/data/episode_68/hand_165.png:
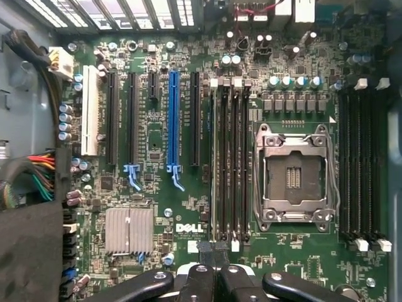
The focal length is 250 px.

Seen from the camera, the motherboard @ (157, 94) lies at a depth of 9.5 inches.
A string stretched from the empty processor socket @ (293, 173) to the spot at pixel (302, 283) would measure 6.5 inches.
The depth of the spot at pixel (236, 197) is 9.4 inches.
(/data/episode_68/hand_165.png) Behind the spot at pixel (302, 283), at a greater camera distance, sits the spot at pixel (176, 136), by 6.0 inches.
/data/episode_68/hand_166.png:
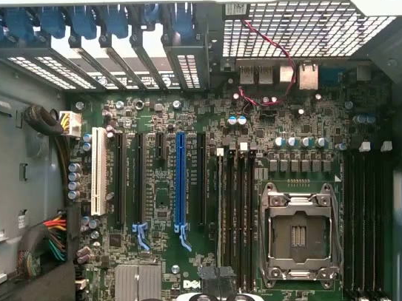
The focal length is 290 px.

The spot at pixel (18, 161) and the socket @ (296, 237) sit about 10.1 inches from each other.
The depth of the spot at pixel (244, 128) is 11.5 inches.
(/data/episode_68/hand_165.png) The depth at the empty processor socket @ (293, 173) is 9.4 inches.
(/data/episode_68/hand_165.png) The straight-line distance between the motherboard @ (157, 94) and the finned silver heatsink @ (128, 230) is 5.2 inches.
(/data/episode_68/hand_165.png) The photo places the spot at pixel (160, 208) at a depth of 9.6 inches.
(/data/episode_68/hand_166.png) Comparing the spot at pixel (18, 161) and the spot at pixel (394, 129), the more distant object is the spot at pixel (394, 129).
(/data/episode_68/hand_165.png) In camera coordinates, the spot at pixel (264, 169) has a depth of 9.2 inches.
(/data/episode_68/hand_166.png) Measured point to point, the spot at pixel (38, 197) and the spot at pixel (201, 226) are 6.0 inches apart.
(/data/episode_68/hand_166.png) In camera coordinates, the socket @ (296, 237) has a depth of 11.0 inches.
